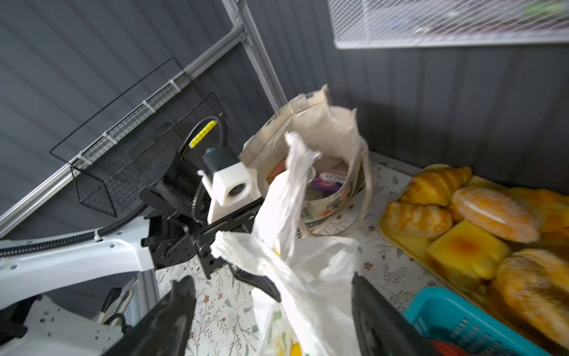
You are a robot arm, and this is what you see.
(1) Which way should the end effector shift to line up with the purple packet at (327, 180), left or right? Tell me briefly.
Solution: With respect to the fingers, the purple packet at (327, 180) is located on the right.
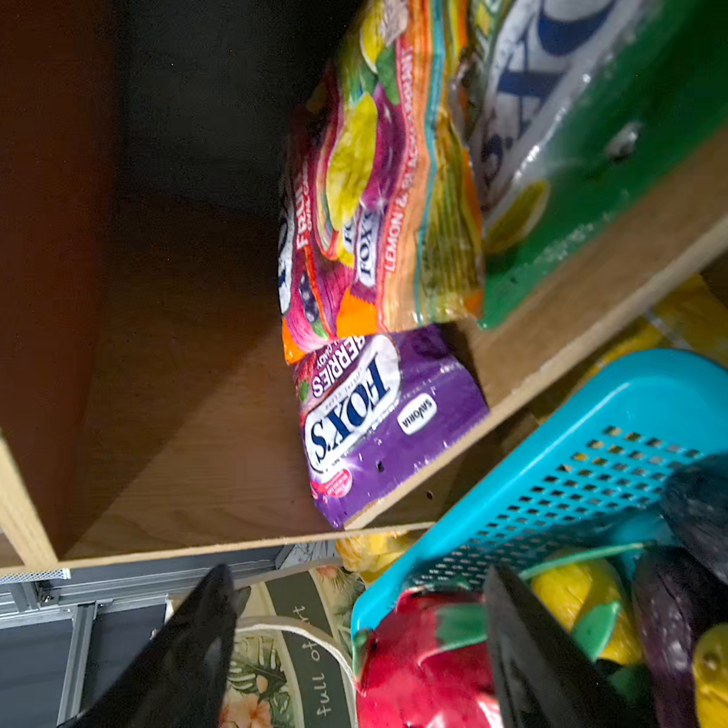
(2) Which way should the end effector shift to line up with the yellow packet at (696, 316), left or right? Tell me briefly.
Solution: With respect to the fingers, the yellow packet at (696, 316) is located on the right.
